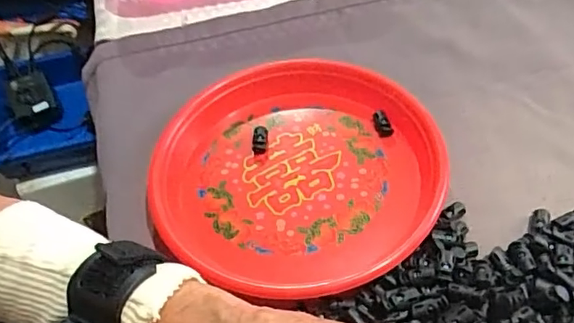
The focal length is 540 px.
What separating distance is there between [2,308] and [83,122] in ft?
2.416

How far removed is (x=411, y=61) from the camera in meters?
0.578

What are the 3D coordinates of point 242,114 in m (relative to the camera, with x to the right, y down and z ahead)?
(-0.044, -0.045, 0.549)

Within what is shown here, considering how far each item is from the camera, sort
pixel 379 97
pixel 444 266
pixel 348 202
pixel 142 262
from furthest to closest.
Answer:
1. pixel 379 97
2. pixel 348 202
3. pixel 444 266
4. pixel 142 262

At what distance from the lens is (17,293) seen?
0.302 meters

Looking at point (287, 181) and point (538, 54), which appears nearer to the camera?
point (287, 181)

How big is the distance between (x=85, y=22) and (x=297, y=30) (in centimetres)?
61.3

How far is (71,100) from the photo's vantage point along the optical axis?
1095 mm

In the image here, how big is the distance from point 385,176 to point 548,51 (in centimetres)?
25.0

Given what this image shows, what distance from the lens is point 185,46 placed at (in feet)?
2.082

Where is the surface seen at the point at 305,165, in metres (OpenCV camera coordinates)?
(0.019, 0.005, 0.505)

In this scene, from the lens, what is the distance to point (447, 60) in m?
0.579

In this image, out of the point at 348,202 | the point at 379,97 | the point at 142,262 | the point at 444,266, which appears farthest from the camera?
the point at 379,97

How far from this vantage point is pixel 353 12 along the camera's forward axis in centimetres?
64.1

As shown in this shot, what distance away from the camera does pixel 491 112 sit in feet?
1.722

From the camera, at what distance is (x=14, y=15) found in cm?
108.6

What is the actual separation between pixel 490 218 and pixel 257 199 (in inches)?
8.05

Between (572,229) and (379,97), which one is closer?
(572,229)

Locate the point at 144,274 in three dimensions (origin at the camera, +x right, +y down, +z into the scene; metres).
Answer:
(-0.072, 0.058, 0.272)

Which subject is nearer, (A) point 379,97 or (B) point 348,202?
(B) point 348,202

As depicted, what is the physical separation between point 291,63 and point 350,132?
0.096m

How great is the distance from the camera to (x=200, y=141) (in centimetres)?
51.9

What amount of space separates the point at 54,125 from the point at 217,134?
1.926ft
